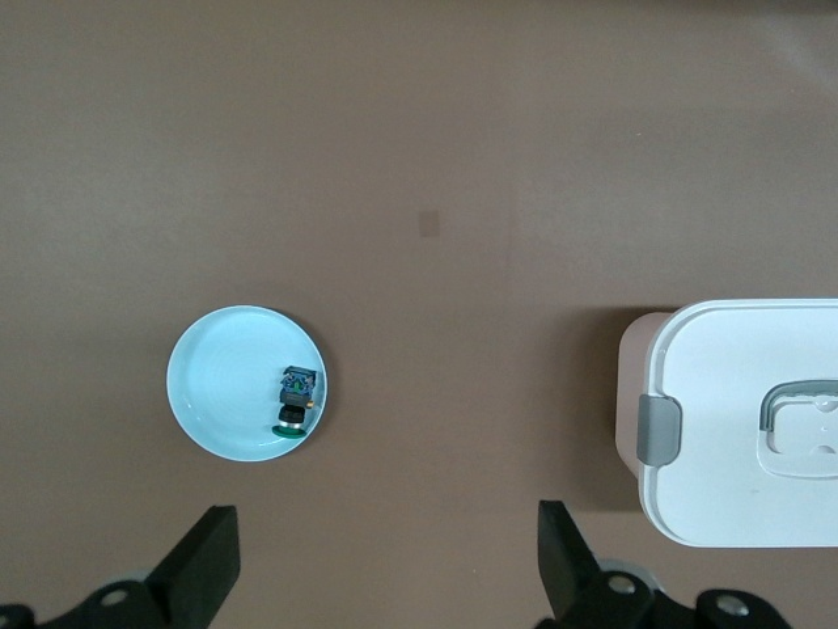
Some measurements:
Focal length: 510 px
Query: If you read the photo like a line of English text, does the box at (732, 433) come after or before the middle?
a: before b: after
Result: b
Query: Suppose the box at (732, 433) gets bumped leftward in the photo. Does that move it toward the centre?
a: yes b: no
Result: a
